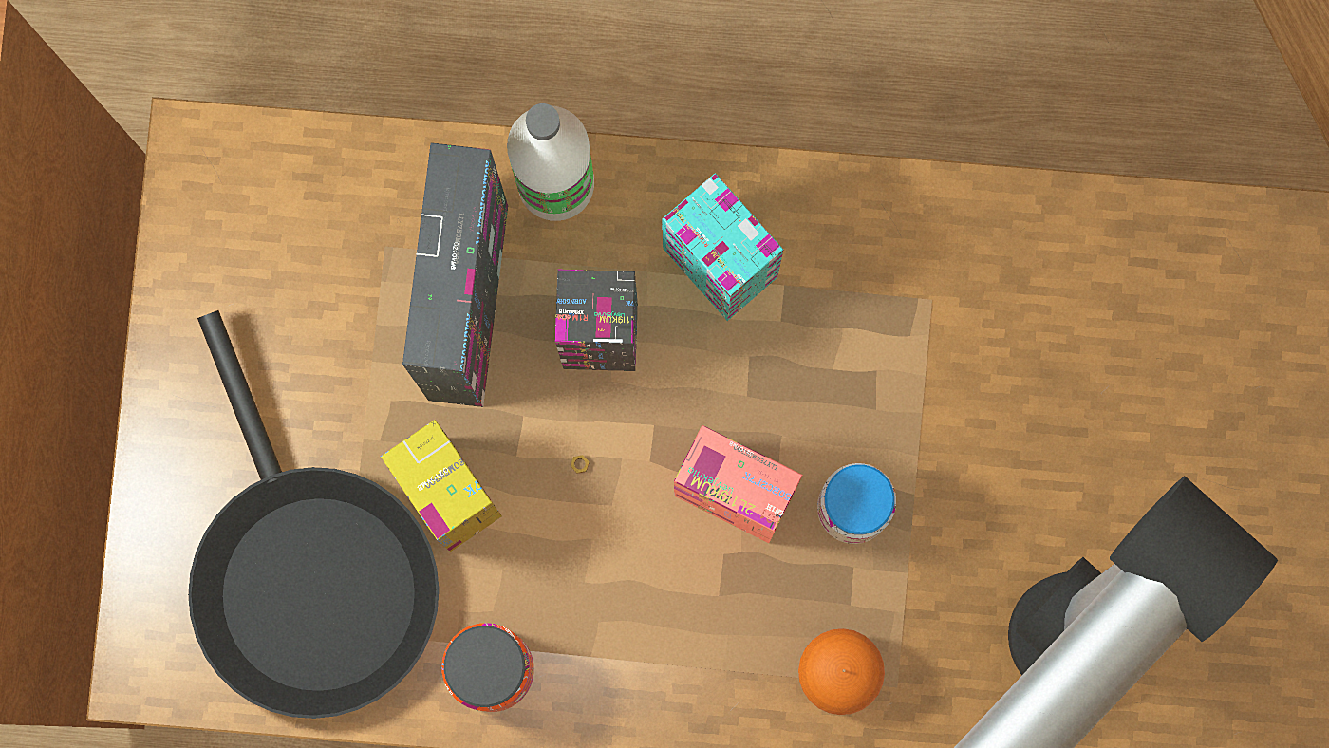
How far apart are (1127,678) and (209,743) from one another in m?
1.507

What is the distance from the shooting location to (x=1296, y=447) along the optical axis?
9.640 ft

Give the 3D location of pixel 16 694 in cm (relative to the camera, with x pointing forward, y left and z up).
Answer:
(292.5, 62.9, -31.1)

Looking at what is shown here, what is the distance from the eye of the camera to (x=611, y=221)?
2.968 m

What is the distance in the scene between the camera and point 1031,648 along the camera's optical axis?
288.0 centimetres

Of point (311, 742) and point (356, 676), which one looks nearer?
point (356, 676)

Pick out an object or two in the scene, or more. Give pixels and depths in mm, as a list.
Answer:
- box [721, 247]: 2792 mm
- pan [308, 577]: 2922 mm

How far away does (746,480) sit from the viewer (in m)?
2.772

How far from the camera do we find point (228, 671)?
2.880 meters

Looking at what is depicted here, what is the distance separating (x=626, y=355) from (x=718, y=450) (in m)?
0.135

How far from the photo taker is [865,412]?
294.3 cm

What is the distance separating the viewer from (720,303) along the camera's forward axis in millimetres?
2897

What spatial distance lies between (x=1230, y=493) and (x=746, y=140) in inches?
39.34

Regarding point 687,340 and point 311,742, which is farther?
point 311,742

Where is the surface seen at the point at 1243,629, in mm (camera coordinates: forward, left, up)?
(2917, -560, -248)

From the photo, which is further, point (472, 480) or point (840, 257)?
point (840, 257)

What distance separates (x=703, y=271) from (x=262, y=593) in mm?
535

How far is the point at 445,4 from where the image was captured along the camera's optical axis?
12.308ft
